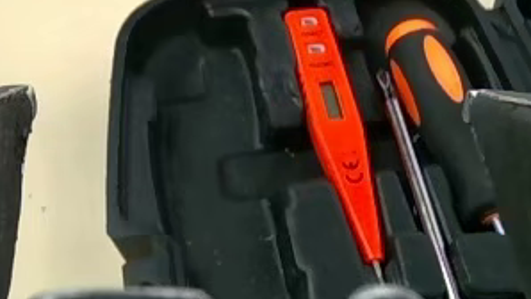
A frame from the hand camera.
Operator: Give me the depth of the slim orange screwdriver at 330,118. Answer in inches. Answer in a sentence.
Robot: The range from the camera to the slim orange screwdriver at 330,118 is 9.6in.
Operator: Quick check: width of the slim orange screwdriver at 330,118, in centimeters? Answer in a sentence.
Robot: The slim orange screwdriver at 330,118 is approximately 1.8cm in width.
